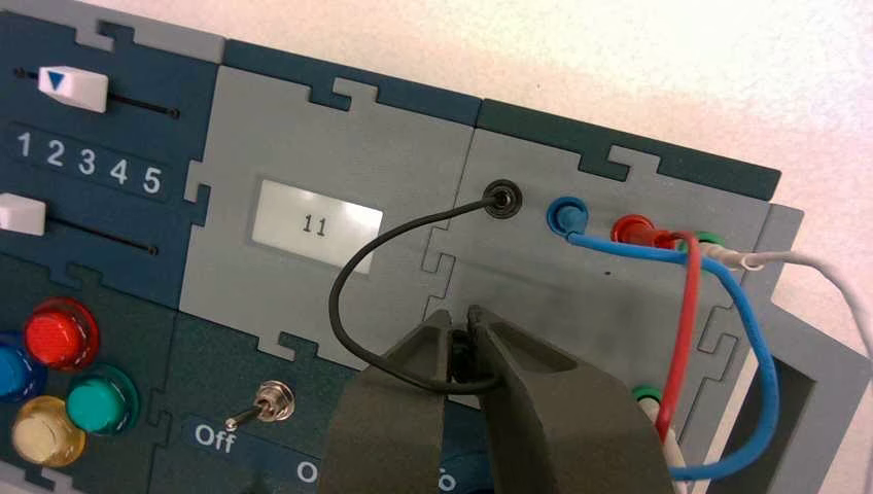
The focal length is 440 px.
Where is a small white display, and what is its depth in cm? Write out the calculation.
Location: (313, 225)
Edge pixels: (306, 256), (323, 195)
Span in the image = √((323 − 306)² + (256 − 195)²) = 63 px
True span ≈ 2.5 cm
Distance from the camera = focal length × true span ÷ span in the image = 440 × 2.5 ÷ 63 = 17.5 cm
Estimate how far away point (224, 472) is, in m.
0.188
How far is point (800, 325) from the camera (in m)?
0.148
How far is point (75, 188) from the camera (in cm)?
18.2
